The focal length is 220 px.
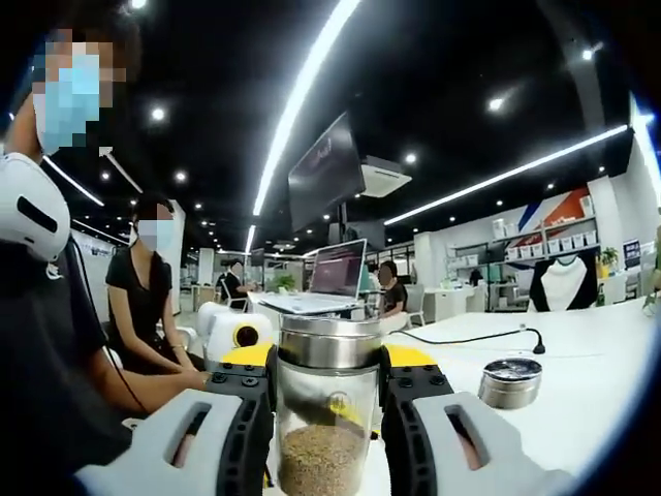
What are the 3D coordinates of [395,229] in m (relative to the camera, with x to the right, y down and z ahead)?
(1.846, -0.508, 5.845)

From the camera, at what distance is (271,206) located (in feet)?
16.772

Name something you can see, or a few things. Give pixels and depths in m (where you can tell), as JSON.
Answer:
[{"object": "metal lid", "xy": [329, 342], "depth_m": 0.086}, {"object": "white table", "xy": [578, 413]}]

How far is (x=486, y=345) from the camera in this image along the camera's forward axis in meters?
0.448

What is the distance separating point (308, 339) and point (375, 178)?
3364 millimetres

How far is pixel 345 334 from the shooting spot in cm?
8.8

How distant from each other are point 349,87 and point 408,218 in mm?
4092

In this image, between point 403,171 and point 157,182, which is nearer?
point 403,171

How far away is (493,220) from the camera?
427.1 centimetres

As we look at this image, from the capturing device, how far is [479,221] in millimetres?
4560

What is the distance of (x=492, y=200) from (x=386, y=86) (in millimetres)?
4120

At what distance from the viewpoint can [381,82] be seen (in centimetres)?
180.4

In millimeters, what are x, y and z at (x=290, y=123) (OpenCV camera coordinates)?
(-404, -1339, 2047)

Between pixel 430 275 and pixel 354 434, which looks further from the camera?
pixel 430 275

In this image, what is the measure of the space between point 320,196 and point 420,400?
904 mm

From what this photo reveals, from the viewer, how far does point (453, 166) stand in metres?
3.222

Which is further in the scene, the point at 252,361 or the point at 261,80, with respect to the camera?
the point at 261,80

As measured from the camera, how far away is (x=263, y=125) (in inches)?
98.33
